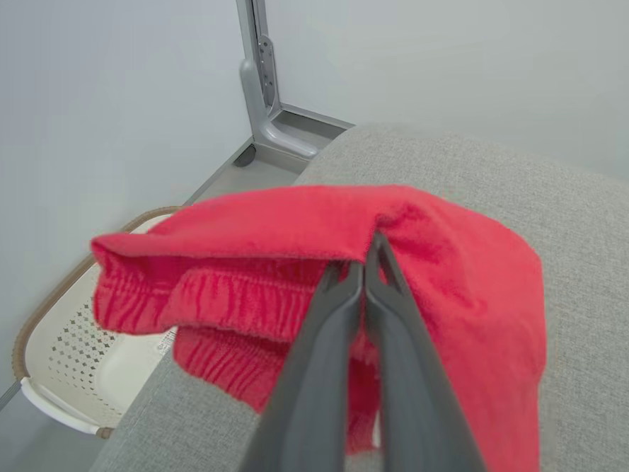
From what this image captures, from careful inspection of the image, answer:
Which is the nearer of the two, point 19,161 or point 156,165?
point 19,161

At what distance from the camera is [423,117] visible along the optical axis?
0.72 m

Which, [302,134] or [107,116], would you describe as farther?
[302,134]

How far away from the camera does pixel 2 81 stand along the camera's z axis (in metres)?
0.35

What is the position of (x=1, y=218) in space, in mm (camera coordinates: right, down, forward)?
(-346, -20, 405)

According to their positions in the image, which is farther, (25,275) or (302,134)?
(302,134)

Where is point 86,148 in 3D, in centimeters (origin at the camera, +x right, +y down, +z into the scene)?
(-28.9, -11.2, 46.0)

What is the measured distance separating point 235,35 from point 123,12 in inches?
8.67

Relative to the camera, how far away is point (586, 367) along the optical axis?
21.1 cm

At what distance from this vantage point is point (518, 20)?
0.52 meters

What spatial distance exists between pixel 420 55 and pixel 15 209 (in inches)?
26.24

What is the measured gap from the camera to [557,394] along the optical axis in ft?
0.66

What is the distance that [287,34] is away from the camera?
0.74 m

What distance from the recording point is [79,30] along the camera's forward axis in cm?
39.5

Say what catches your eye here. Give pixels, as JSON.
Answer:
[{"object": "small white tag", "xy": [165, 339]}]

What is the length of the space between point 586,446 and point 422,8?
65.8cm

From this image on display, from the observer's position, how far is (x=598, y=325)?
0.747 feet

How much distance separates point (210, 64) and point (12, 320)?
1.515ft
